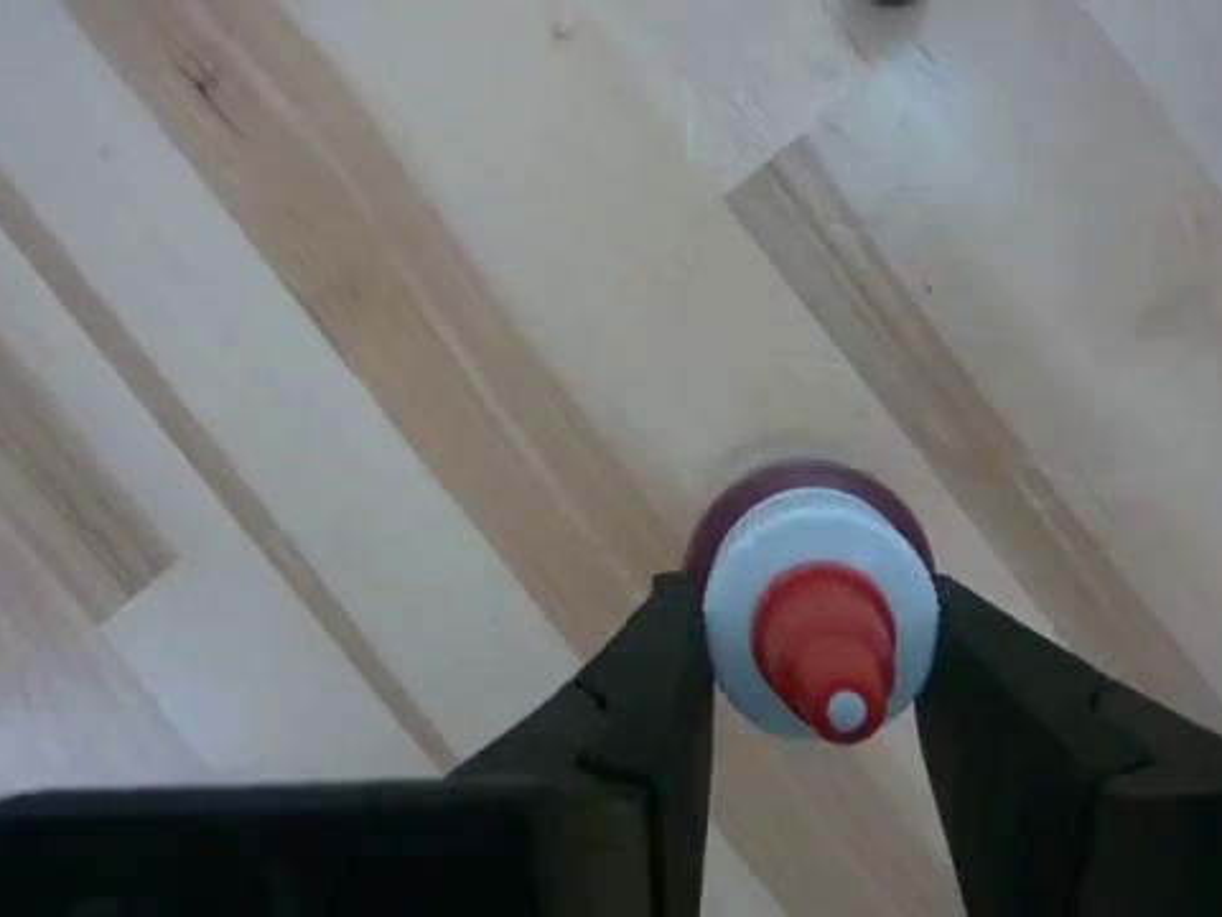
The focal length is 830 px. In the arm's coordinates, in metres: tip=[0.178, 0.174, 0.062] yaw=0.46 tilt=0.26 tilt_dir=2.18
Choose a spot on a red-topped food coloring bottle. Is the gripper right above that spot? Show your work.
Red-topped food coloring bottle: at (815, 625)
Where the gripper would land: (811, 604)
Offset right in the image ≈ -0.001 m
Offset up in the image ≈ 0.005 m, after correcting for the viewing angle (in raw pixels, the point is below the landing spot)
Image right, in the arm's axes = (cos(yaw), sin(yaw)) = (cos(0.46), sin(0.46)) = (0.896, 0.444)
Image up, in the arm's axes = (-sin(yaw), cos(yaw)) = (-0.444, 0.896)
Move = offset right × image right + offset up × image up = -0.001 × (0.896, 0.444) + 0.005 × (-0.444, 0.896) = (-0.003, 0.004) m
New position = tip + move = (0.178, 0.174) + (-0.003, 0.004) = (0.175, 0.178) m
Distance to move = √((-0.003)² + 0.004²) = 0.005 m
Lined up (within 0.02 m)? 0.005 < 0.02, so yes
